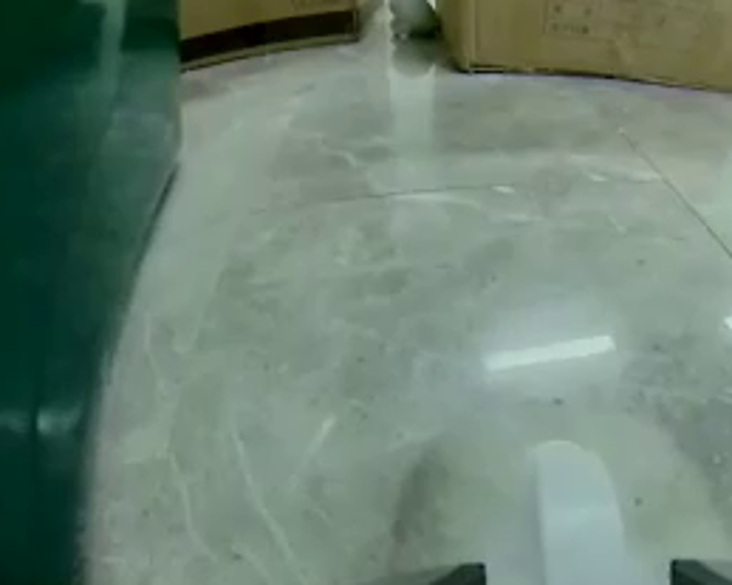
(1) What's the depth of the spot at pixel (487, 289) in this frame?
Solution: Roughly 26.9 centimeters
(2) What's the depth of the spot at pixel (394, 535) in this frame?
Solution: Roughly 17.0 centimeters
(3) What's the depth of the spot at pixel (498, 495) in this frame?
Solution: Roughly 16.9 centimeters
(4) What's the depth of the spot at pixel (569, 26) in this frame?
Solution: Roughly 56.8 centimeters
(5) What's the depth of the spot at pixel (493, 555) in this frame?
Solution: Roughly 14.7 centimeters
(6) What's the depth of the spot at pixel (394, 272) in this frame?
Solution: Roughly 29.9 centimeters
